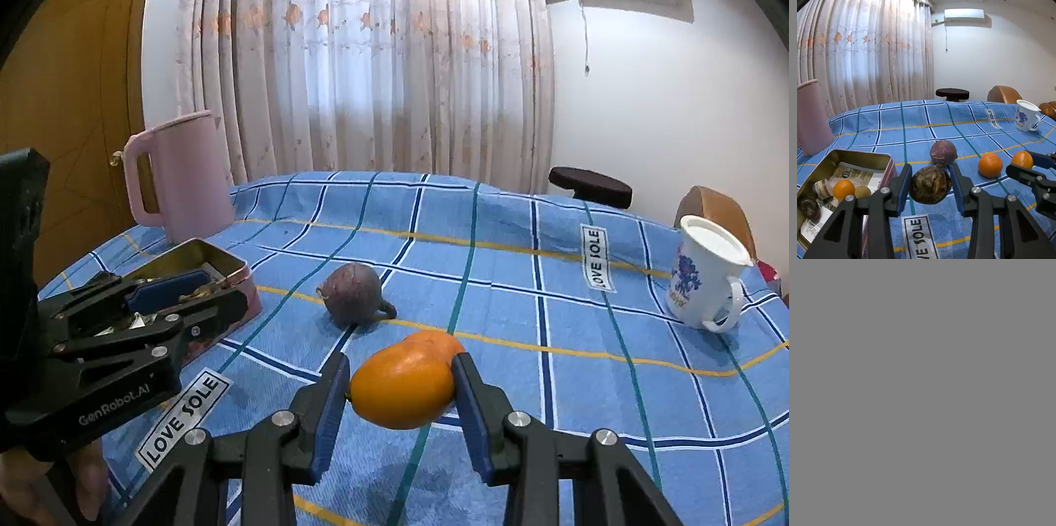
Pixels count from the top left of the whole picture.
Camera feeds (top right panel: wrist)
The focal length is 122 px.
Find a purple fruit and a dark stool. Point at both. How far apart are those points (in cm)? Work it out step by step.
Purple fruit: at (943, 152), depth ≈ 20.8 cm
Dark stool: at (952, 93), depth ≈ 194.0 cm
Difference across the image ≈ 81.1 cm
Depth difference = 194.0 - 20.8 = 173.2 cm
Total distance = √(difference across the image² + depth difference²) = √(81.1² + 173.2²) = 191.2 cm
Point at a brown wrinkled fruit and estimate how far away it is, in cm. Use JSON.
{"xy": [929, 186], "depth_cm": 10.2}
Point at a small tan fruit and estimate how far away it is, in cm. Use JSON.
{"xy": [862, 191], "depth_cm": 14.6}
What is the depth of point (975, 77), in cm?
216.8
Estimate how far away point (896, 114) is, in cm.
37.9
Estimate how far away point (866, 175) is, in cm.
19.8
